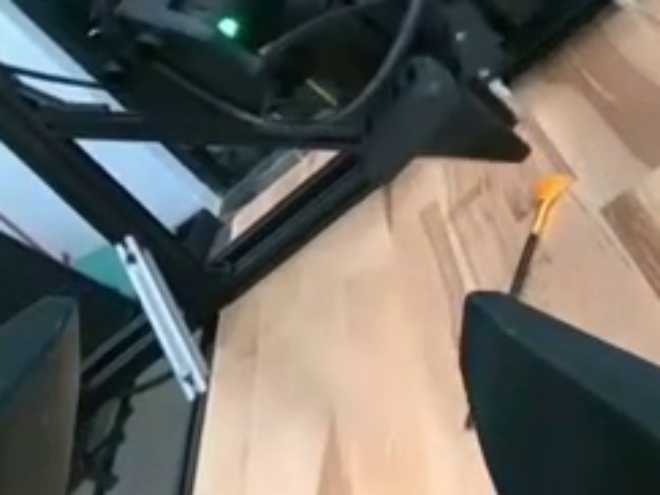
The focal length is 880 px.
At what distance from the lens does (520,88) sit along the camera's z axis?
680 mm

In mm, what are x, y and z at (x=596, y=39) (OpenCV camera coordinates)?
(187, -149, 648)

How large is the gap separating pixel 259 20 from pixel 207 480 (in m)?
0.33

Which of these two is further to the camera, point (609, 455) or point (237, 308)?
point (237, 308)

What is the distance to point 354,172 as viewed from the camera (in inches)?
29.69

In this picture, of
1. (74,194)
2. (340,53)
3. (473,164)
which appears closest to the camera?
(340,53)

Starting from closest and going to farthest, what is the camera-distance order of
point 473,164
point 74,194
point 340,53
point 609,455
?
point 609,455
point 340,53
point 473,164
point 74,194

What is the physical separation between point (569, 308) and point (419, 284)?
5.34 inches

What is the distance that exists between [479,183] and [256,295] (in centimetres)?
23.6

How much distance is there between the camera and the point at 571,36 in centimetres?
68.1

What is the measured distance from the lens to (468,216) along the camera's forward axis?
599 millimetres

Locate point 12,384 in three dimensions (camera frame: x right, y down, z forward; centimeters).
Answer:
(-2.9, 1.2, 7.7)

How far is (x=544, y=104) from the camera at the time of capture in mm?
631

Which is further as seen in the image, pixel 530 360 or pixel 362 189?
pixel 362 189

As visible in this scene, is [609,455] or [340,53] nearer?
[609,455]

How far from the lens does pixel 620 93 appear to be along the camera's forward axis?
57.3cm

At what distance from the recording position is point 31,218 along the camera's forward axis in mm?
3409

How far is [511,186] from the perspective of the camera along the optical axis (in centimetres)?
58.5

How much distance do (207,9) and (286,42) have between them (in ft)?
0.14

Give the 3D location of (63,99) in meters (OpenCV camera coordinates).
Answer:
(-0.229, -0.127, 0.728)

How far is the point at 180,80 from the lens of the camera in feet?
1.29

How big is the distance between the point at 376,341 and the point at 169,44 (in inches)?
10.21

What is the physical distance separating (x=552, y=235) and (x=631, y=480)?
0.45 m
